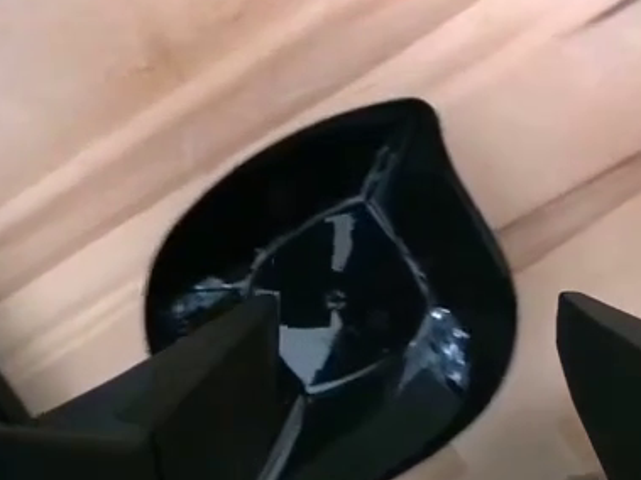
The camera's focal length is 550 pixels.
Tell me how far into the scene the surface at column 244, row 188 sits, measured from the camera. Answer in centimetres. 13.9 cm, roughly.
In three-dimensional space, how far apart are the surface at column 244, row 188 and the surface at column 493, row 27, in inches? My estimate is 3.1 in.
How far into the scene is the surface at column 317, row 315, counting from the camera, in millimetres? Its depth is about 154 mm.
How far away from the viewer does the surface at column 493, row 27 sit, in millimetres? Its depth is about 143 mm.
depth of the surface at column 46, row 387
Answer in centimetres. The camera is 17.1 cm from the surface at column 46, row 387.
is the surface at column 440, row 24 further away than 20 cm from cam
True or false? false
